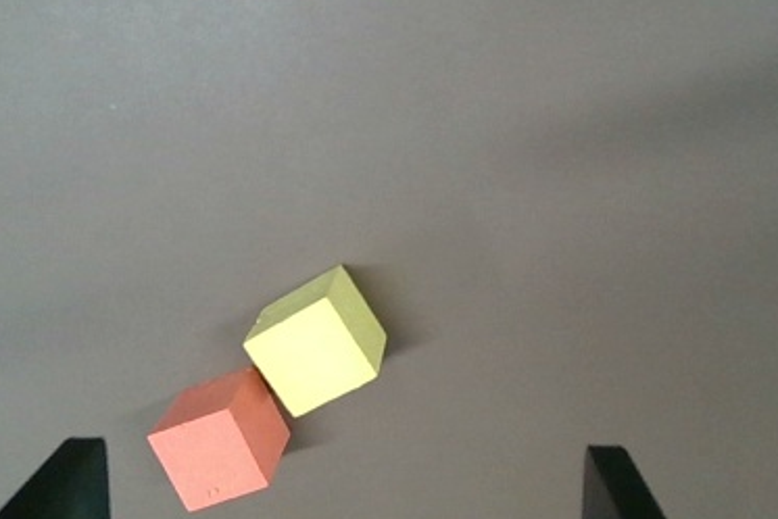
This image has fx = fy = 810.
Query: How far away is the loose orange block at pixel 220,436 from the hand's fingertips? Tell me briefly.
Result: Looks like 37.1 cm.
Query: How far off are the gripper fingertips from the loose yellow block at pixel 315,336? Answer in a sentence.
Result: Distance is 32.6 cm.
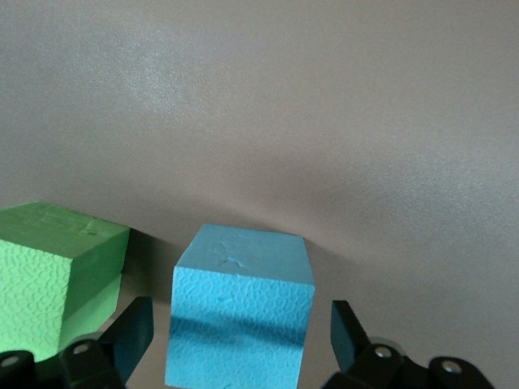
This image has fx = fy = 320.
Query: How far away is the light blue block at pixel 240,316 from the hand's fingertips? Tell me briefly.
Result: Looks like 3.4 cm.
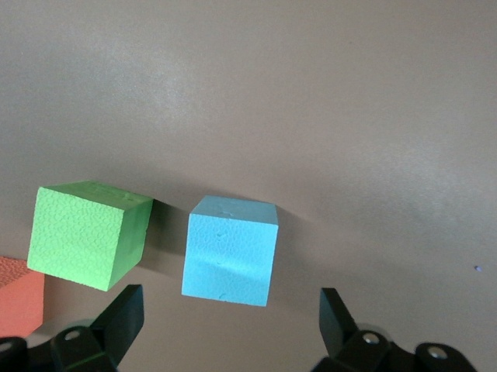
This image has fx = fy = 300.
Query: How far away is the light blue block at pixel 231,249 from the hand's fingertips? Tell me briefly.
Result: Looks like 4.2 cm.
